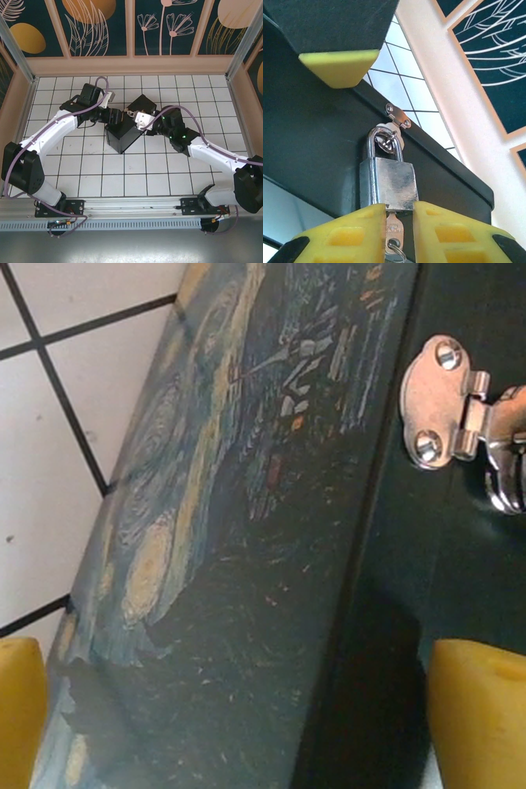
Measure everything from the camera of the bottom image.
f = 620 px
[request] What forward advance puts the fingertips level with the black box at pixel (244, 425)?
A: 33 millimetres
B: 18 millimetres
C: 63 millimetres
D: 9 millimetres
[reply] C
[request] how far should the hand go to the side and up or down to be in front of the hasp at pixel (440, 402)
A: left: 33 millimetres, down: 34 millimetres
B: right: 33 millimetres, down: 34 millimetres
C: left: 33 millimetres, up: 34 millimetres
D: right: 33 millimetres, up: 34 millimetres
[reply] D
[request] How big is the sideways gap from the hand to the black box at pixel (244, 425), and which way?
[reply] Right: 3 millimetres
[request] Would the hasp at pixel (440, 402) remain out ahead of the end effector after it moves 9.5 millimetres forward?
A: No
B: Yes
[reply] B
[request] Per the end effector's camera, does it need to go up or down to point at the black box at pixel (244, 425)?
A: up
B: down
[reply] A
